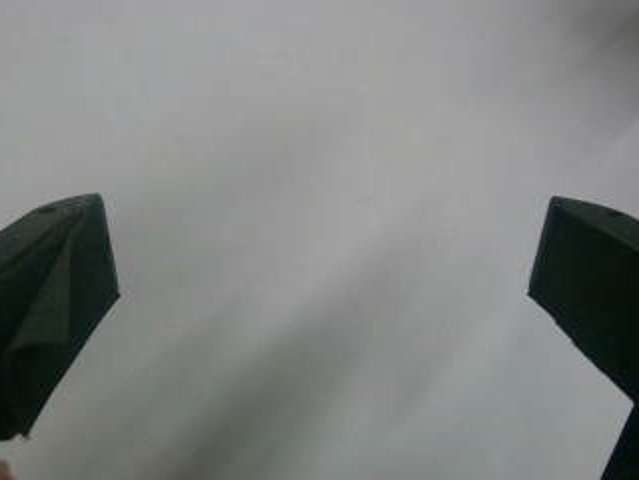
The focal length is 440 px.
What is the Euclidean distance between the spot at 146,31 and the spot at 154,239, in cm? Straight line: 8.8 cm.
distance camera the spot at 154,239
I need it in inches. The depth is 5.3 in.
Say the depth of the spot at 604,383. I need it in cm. Looks like 15.9 cm.
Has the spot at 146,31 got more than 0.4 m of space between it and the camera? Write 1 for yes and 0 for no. 0
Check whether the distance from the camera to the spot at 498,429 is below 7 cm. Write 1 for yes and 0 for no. 0
